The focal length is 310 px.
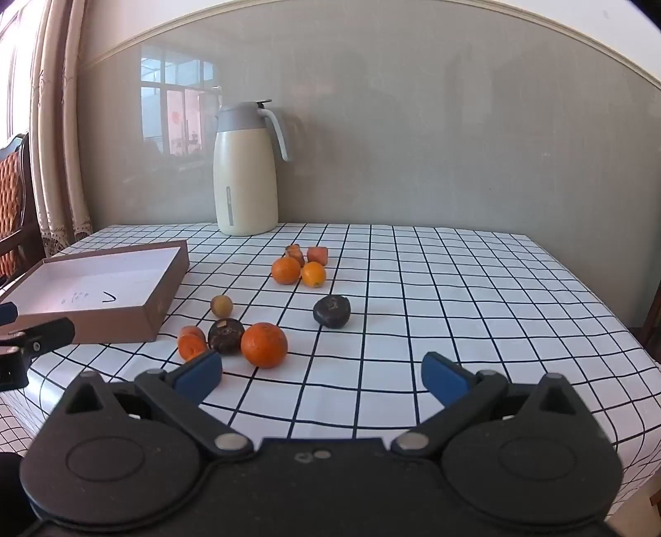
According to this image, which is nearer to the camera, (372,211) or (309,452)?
(309,452)

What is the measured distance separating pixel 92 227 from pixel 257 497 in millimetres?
1105

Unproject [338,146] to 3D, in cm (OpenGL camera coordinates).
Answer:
(3.1, 29.5, -62.3)

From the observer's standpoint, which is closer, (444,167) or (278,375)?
(278,375)

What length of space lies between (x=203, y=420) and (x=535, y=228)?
2.609ft

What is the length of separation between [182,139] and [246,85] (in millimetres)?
214

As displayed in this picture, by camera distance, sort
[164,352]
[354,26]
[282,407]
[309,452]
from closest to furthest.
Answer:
[309,452] < [282,407] < [164,352] < [354,26]

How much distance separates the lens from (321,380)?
0.861 feet

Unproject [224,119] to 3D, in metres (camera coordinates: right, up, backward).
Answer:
(-0.198, 0.322, -0.528)

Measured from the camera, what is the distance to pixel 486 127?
0.547m

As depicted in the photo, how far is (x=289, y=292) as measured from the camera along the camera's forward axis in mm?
406

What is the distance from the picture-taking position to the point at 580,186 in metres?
0.545

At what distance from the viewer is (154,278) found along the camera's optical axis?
1.444 feet

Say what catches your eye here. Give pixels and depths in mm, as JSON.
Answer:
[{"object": "desk", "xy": [455, 310], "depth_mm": 356}]

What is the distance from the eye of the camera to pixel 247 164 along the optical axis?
558 mm

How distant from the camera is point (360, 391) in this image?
24.9 centimetres

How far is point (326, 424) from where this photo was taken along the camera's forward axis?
219 mm

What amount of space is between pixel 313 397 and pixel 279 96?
0.621 metres
